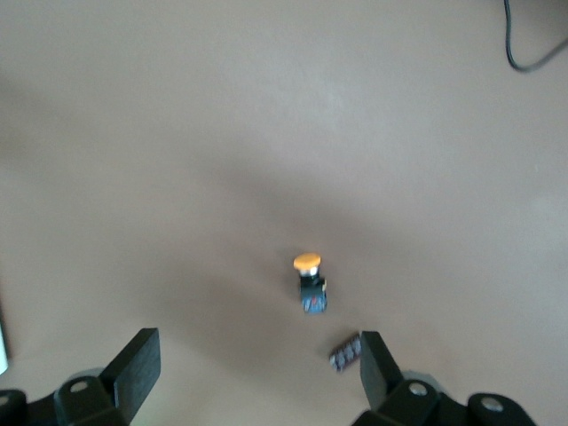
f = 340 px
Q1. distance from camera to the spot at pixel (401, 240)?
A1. 49.1 centimeters

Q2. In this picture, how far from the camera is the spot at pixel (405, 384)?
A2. 10.5 centimeters

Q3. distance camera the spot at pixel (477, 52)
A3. 43.3 centimeters

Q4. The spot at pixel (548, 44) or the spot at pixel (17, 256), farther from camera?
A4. the spot at pixel (17, 256)

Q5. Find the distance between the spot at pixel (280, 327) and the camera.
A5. 53.6 centimeters

